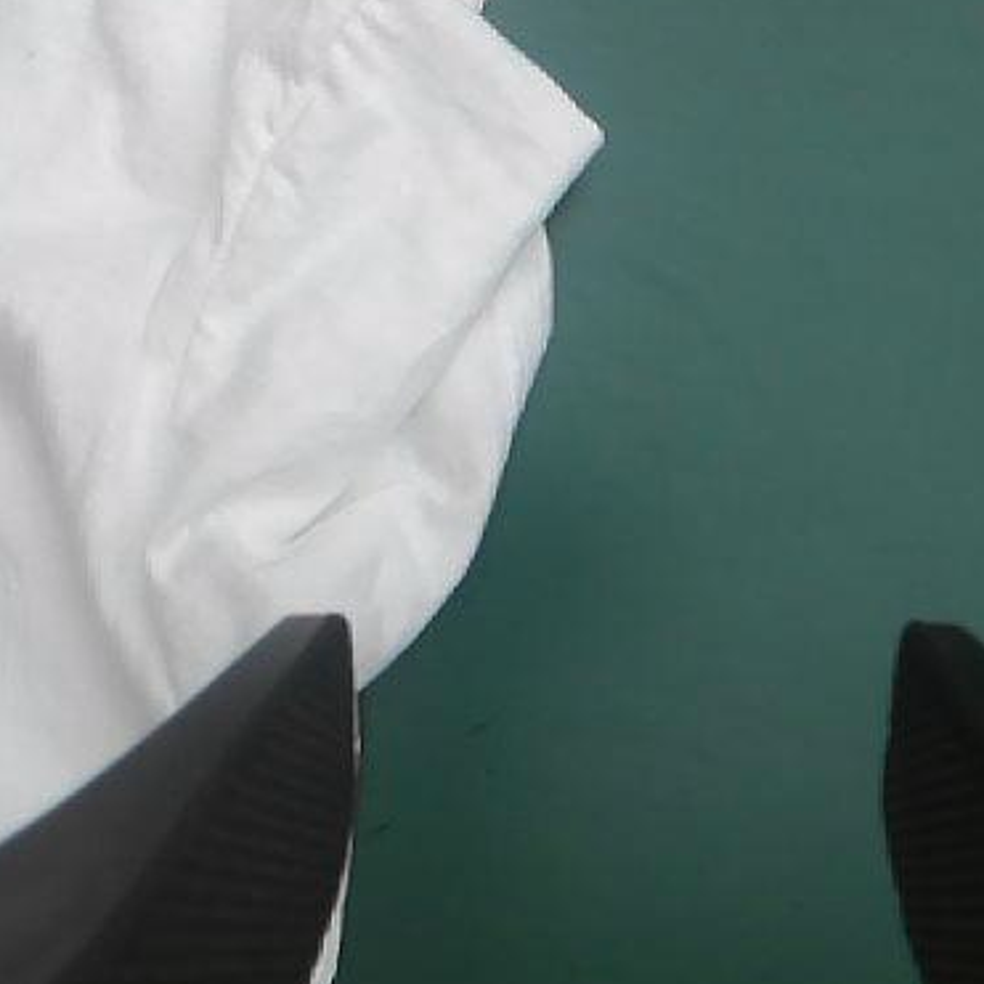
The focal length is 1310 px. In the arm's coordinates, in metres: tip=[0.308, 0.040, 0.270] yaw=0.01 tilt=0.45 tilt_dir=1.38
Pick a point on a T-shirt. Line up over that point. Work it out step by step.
T-shirt: pixel (86, 324)
Where the gripper would land: (529, 563)
Gap right in the image ≈ -0.101 m
Gap up in the image ≈ 0.052 m
Image right, in the arm's axes = (cos(yaw), sin(yaw)) = (cos(0.01), sin(0.01)) = (1.000, 0.010)
Image up, in the arm's axes = (-sin(yaw), cos(yaw)) = (-0.010, 1.000)
Move = gap right × image right + gap up × image up = -0.101 × (1.000, 0.010) + 0.052 × (-0.010, 1.000) = (-0.102, 0.051) m
New position = tip + move = (0.308, 0.040) + (-0.102, 0.051) = (0.206, 0.091) m
Distance to move = √((-0.102)² + 0.051²) = 0.114 m
Lined up before the move (within 0.02 m)? 0.114 ≥ 0.02, so no
